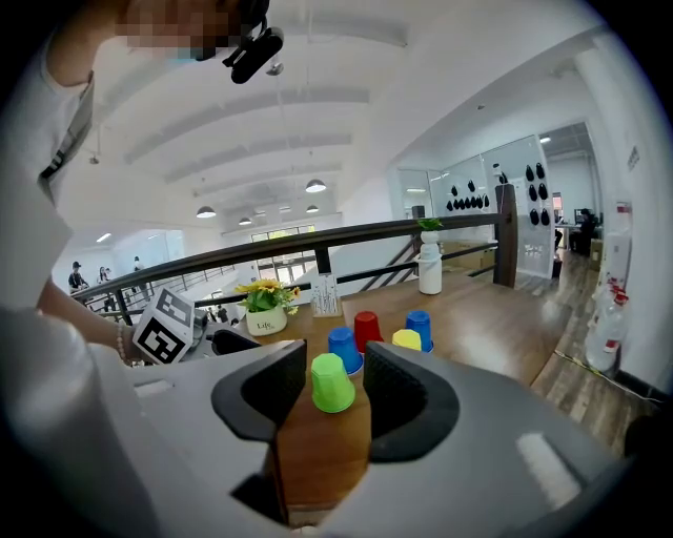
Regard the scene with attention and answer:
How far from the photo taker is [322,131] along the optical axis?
302.7 cm

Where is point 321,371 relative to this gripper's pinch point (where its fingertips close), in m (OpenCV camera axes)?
(-0.011, 0.102, 0.097)

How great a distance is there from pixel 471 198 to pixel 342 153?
338.1 cm

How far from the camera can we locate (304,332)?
442 millimetres

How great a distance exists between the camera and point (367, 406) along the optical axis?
0.199 metres

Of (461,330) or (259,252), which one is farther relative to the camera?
(259,252)

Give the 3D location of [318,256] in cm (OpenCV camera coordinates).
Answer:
(-7.1, -3.2, 70.4)

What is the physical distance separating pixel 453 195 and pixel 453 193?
5.1 centimetres

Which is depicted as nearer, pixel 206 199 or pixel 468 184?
pixel 468 184

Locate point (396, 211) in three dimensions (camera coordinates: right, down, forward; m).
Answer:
(1.387, -1.151, 3.262)

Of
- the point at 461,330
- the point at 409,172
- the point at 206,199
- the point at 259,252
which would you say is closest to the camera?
the point at 461,330

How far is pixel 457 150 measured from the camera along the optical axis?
2.465 meters

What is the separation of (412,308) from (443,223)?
0.598 metres

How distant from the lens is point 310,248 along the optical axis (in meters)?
0.683

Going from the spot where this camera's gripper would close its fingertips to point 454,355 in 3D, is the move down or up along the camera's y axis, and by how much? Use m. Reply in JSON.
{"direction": "down", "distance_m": 0.132}

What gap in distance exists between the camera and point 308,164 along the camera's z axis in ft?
12.832

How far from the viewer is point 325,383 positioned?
0.197 meters

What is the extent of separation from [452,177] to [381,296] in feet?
13.792

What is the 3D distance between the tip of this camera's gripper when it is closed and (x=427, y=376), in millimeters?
70

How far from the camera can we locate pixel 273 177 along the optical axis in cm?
391.6

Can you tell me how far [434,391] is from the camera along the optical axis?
0.047 meters

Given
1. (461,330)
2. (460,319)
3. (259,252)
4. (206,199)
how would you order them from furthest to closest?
(206,199) > (259,252) > (460,319) > (461,330)

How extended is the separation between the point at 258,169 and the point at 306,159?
4.372 feet

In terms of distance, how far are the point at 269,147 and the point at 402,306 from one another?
4383mm

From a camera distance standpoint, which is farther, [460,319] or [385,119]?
[385,119]

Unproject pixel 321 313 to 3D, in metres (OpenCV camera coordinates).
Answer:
(-0.043, 0.169, 0.524)

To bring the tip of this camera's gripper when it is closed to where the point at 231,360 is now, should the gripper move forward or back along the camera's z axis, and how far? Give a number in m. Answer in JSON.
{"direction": "back", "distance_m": 0.042}
